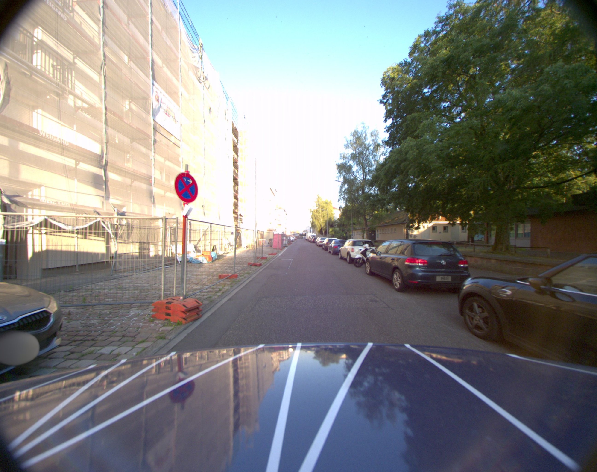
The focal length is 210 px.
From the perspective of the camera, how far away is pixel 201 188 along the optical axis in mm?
18592

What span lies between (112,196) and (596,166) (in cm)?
2002

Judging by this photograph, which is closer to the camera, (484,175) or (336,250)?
(484,175)

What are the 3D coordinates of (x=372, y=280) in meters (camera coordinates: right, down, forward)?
(2.77, 1.61, 8.02)

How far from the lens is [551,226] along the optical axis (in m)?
17.5

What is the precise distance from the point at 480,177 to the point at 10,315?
470 inches

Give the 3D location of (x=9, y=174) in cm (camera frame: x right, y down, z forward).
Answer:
(-883, -193, 638)

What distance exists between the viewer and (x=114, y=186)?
32.8 feet

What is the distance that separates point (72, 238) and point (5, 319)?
8.10 meters

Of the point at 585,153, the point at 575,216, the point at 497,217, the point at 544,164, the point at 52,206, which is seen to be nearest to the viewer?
the point at 52,206

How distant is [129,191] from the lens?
10797mm

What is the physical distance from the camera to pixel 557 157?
44.5ft

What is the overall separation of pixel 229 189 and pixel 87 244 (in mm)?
14274

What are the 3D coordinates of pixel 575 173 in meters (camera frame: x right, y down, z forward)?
(17.83, -4.17, 13.58)

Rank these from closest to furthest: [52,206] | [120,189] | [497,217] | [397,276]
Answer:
[397,276], [52,206], [497,217], [120,189]

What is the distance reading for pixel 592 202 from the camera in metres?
7.89

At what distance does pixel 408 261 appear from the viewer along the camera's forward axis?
546cm

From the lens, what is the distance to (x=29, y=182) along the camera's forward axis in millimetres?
6852

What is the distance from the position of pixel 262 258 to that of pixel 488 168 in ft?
42.3

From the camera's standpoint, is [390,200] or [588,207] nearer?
[588,207]

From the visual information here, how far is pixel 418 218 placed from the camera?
50.2 ft

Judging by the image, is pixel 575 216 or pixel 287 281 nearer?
pixel 287 281

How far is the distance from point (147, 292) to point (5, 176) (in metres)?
5.50
